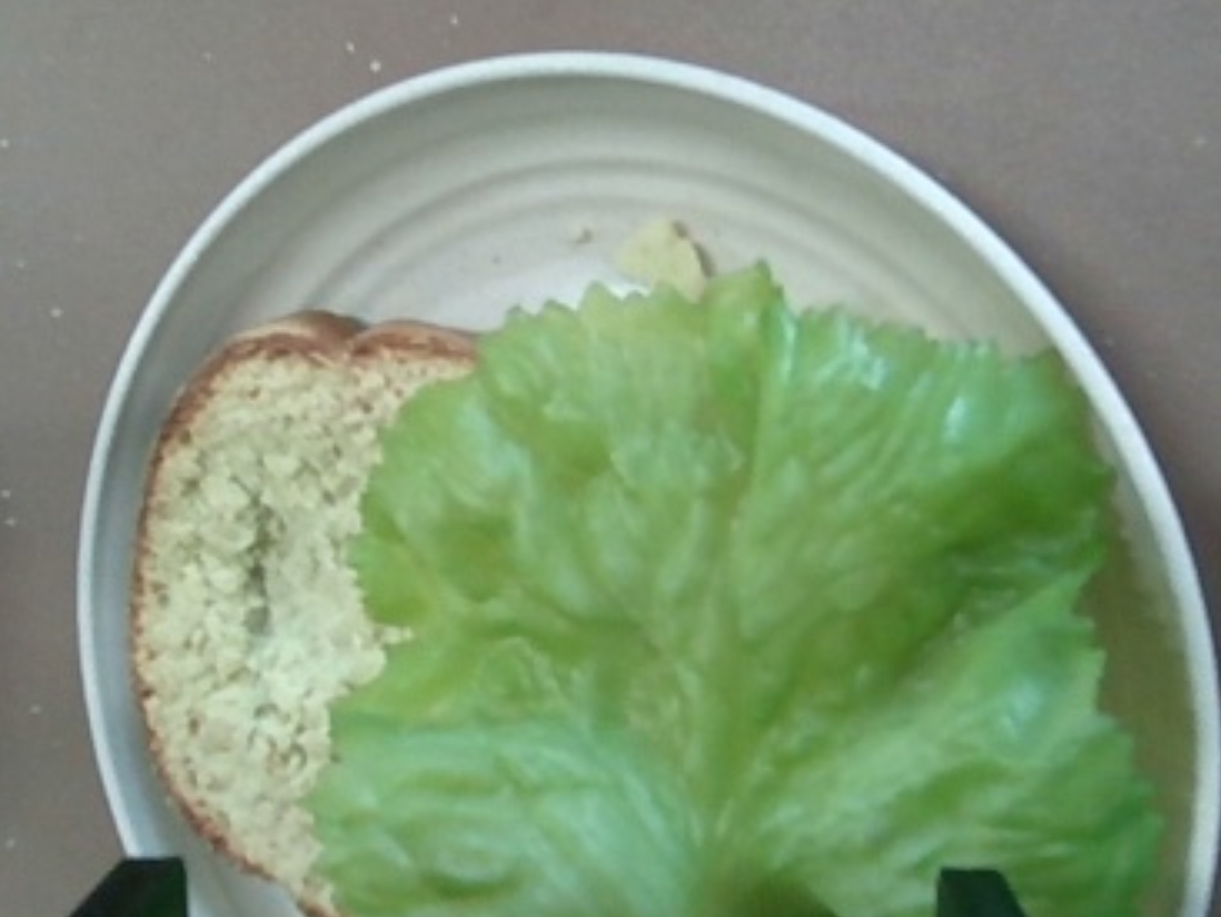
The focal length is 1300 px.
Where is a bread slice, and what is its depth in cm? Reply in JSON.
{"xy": [255, 631], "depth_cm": 23.5}
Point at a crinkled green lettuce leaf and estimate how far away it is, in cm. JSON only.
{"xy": [728, 565], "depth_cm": 15.9}
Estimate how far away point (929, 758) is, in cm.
15.2
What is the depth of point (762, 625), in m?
0.157
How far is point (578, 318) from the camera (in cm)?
17.5
